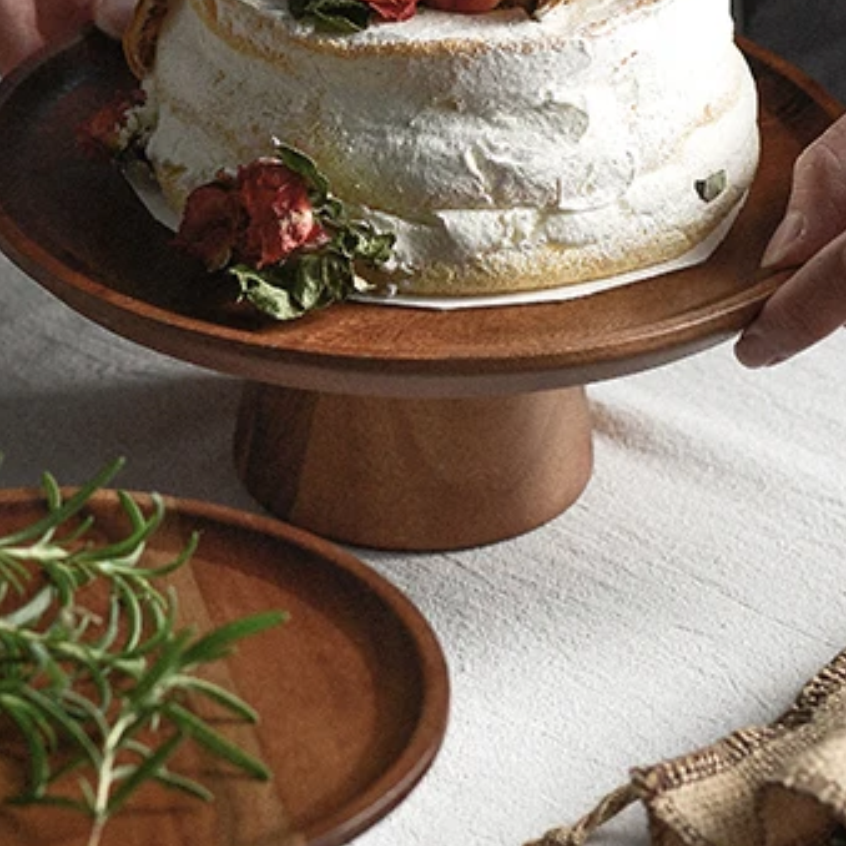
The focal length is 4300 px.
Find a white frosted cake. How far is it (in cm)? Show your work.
Position in the image: (460, 98)
Edge pixels: (160, 23), (749, 173)
Apparent size = √((749 - 160)² + (173 - 23)²) = 608 px
Actual size ≈ 17.1 cm
Distance from the camera = focal length × actual size / apparent size = 4300 × 17.1 / 608 = 120.9 cm
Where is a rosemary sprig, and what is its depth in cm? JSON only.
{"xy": [48, 647], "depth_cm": 104.0}
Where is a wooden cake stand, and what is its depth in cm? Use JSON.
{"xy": [363, 363], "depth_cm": 116.2}
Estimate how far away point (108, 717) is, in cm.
103.8
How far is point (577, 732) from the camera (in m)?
1.20
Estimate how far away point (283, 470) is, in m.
1.28
